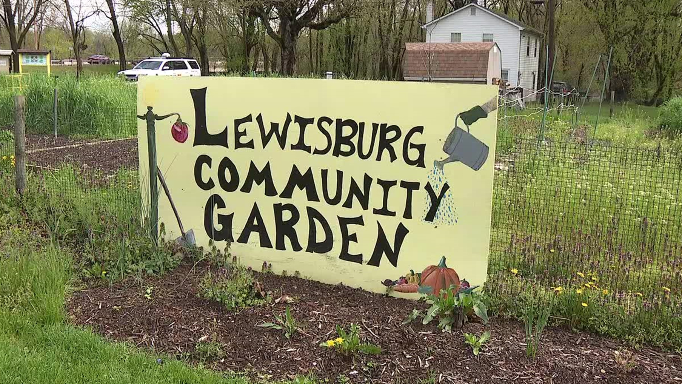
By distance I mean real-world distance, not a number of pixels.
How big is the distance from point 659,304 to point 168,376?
2.99m

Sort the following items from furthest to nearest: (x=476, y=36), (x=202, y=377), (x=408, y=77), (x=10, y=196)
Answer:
(x=476, y=36) > (x=408, y=77) > (x=10, y=196) > (x=202, y=377)

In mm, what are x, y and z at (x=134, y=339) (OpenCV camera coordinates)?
(-1224, 873, 3552)

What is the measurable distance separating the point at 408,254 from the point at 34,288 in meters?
2.47

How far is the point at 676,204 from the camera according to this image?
4.89m

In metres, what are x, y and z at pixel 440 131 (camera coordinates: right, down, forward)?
(0.64, -0.39, 3.88)

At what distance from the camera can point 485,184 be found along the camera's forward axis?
12.4 ft

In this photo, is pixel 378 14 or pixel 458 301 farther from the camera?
pixel 378 14

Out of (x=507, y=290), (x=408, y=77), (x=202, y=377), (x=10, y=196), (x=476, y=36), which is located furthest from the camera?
(x=476, y=36)

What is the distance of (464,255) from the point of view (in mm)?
3900

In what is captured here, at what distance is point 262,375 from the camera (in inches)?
125

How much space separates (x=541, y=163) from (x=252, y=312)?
15.4 ft

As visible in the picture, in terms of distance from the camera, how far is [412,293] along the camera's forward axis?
4093 millimetres

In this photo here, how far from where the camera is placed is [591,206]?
6084 millimetres

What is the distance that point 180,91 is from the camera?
485 centimetres

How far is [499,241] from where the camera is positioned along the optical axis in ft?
16.5

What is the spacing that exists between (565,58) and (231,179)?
129 ft

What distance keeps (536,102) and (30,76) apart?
22.3 metres

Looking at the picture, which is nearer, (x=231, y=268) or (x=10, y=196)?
(x=231, y=268)

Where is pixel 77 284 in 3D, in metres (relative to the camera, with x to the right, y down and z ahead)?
(-1.89, 0.66, 4.31)

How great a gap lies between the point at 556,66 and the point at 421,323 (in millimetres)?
41798

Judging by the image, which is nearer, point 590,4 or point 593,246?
point 593,246

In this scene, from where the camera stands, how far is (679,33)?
3027 cm
